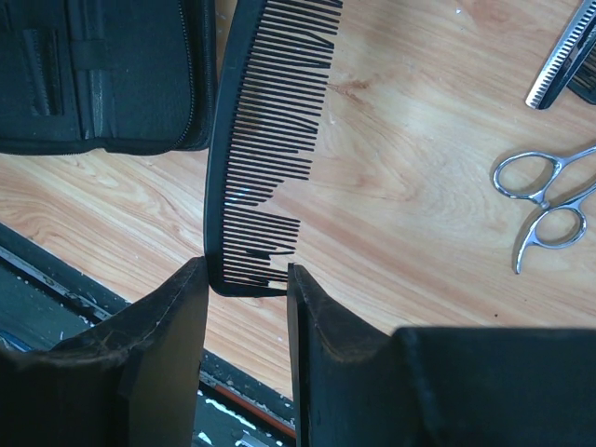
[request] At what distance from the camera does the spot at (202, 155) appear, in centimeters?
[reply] That's 25 centimeters.
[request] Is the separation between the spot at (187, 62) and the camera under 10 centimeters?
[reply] no
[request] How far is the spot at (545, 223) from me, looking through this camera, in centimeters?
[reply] 22 centimeters or so.
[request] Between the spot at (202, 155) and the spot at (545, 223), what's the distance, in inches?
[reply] roughly 8 inches
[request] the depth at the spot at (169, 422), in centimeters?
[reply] Its depth is about 9 centimeters.
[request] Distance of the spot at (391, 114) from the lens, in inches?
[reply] Somewhere near 9 inches.
